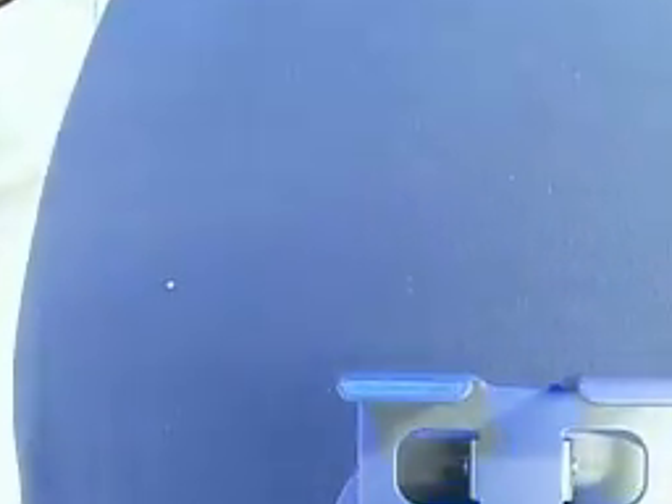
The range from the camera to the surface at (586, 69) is 8.3 inches.
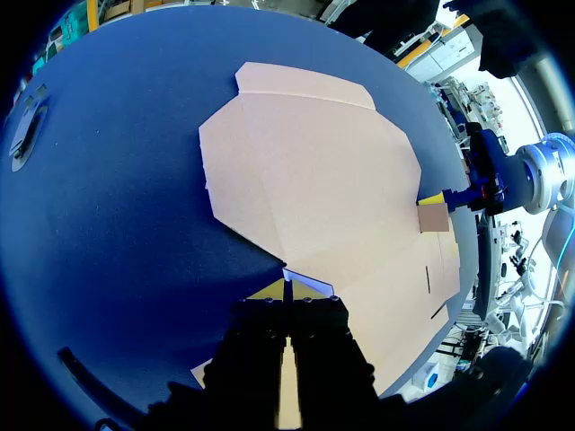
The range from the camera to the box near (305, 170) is 5.6 inches.
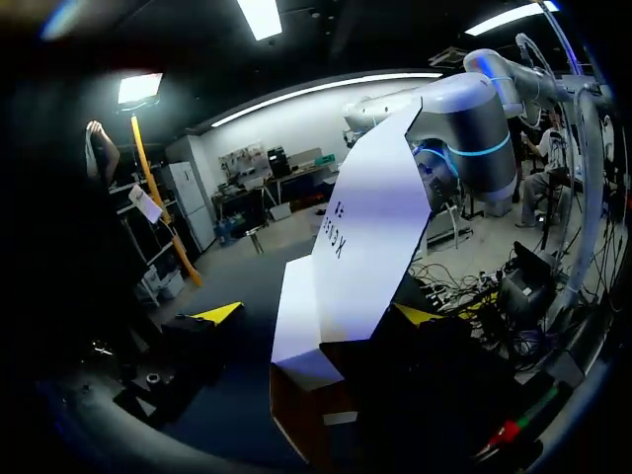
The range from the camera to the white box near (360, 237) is 4.9 inches.
